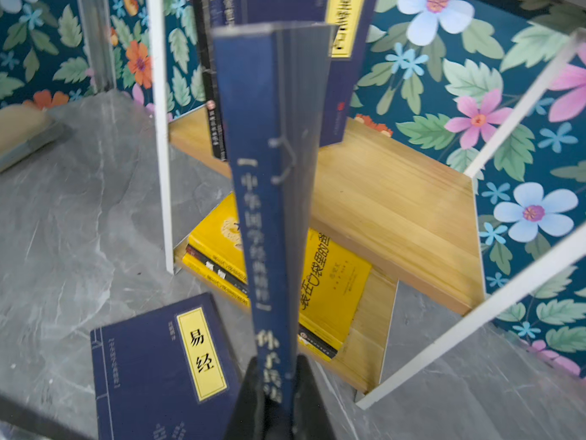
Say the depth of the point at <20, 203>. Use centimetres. 38cm
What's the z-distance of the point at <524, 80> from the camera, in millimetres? 356mm
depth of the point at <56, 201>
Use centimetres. 40cm
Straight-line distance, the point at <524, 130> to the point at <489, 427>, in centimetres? 36cm
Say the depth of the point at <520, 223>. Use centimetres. 44cm
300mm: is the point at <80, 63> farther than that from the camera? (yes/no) yes
